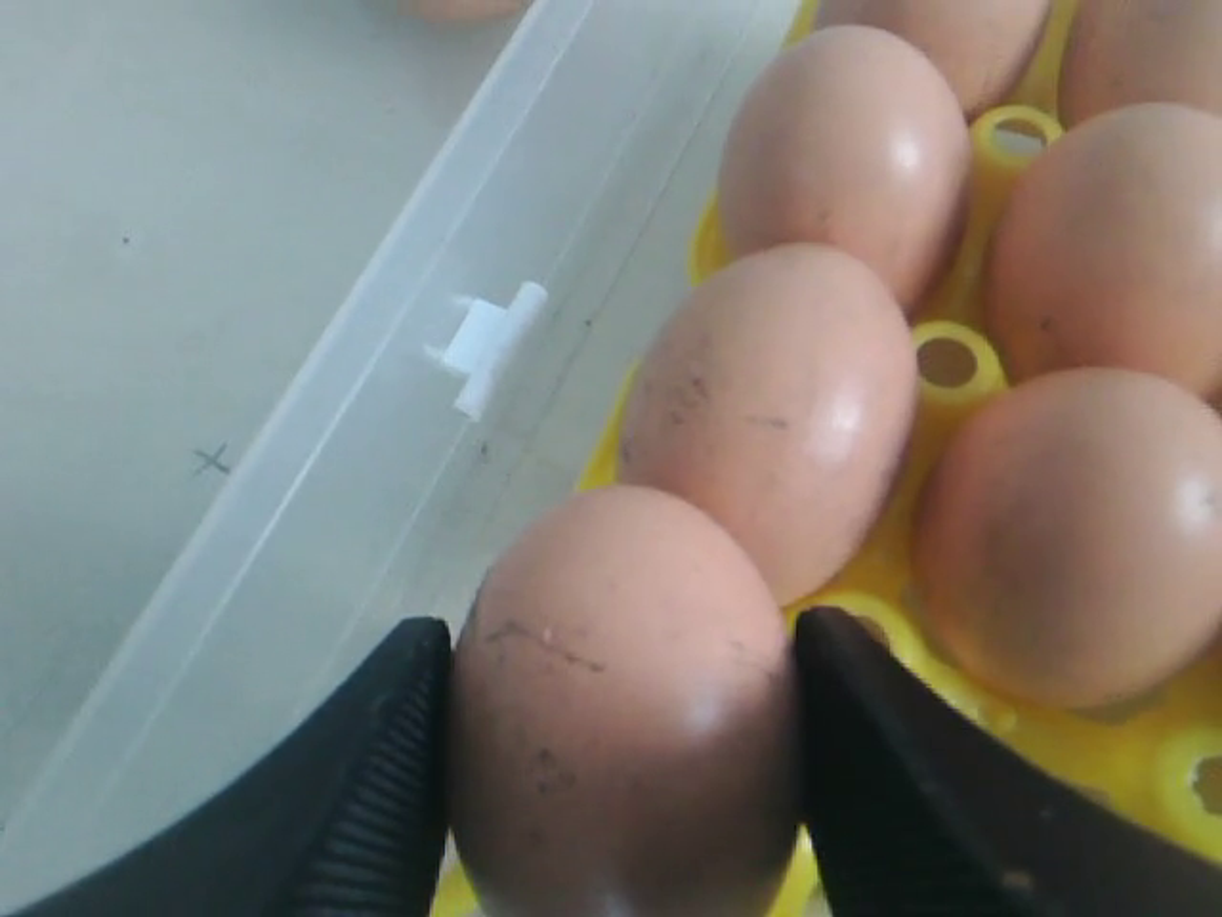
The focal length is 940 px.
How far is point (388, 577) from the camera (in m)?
0.200
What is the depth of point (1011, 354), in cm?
15.7
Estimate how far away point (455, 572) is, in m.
0.199
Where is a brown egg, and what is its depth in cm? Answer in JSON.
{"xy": [625, 696], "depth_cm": 9.3}
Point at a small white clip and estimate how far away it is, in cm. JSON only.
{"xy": [485, 342], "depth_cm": 21.9}
